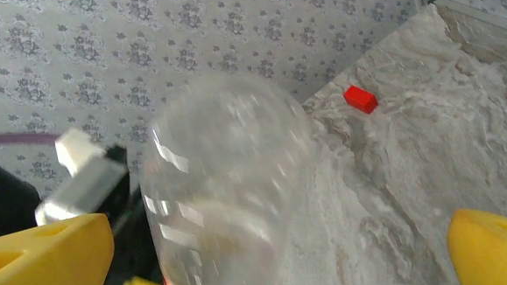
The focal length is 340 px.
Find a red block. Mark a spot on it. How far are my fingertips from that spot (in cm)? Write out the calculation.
Where the fingertips would meet: pixel (280, 228), depth ≈ 9.3 cm
Red block: pixel (360, 99), depth ≈ 65.2 cm
Ahead = object depth − fingertip depth = 65.2 − 9.3 = 55.9 cm
Right of the fingertips ≈ 15.8 cm
Down from the fingertips ≈ -3.5 cm
Distance = √(ahead² + right² + down²) = √(55.9² + 15.8² + (-3.5)²) = 58.2 cm
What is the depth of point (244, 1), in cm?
65.2
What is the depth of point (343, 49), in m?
0.808
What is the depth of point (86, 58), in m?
0.585
